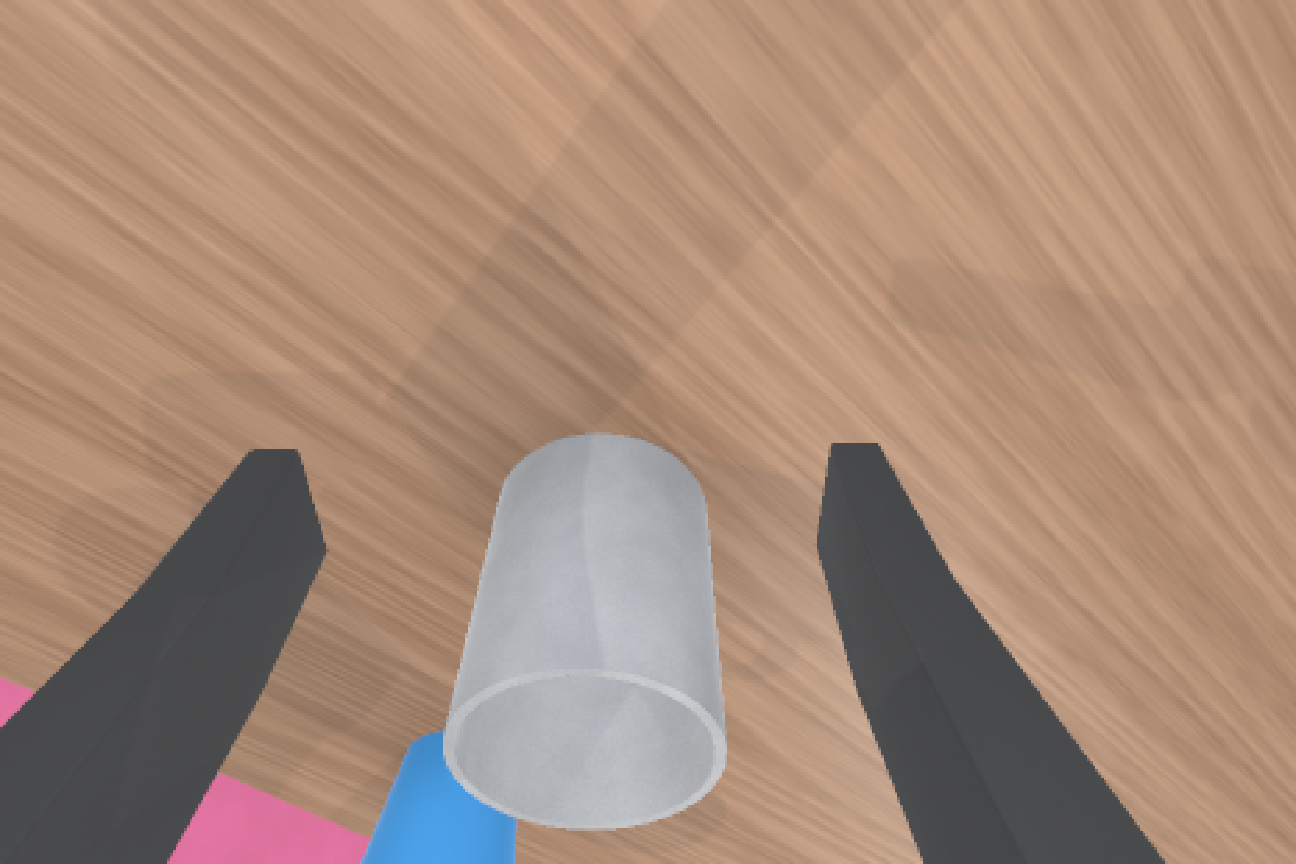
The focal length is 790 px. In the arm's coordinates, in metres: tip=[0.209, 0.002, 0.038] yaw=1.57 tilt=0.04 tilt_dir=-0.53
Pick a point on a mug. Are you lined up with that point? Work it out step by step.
Mug: pixel (592, 608)
Spot straight below the gripper: (608, 184)
Error right in the image ≈ -0.003 m
Error up in the image ≈ -0.088 m
Image right, in the arm's axes = (cos(yaw), sin(yaw)) = (cos(1.57), sin(1.57)) = (0.001, 1.000)
Image up, in the arm's axes = (-sin(yaw), cos(yaw)) = (-1.000, 0.001)
Move = error right × image right + error up × image up = -0.003 × (0.001, 1.000) + (-0.088) × (-1.000, 0.001) = (0.088, -0.003) m
Target = tip + move = (0.209, 0.002) + (0.088, -0.003) = (0.297, -0.001) m
Distance to move = √(0.088² + (-0.003)²) = 0.088 m
Lined up (within 0.02 m)? 0.088 ≥ 0.02, so no
